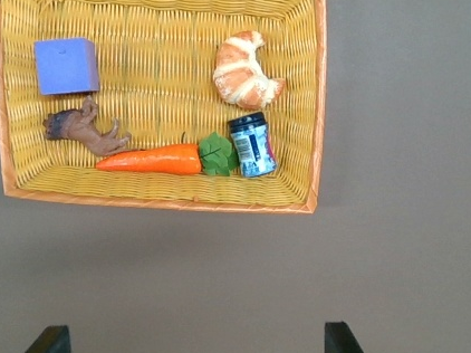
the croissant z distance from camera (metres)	0.534
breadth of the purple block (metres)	0.066
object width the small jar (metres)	0.042
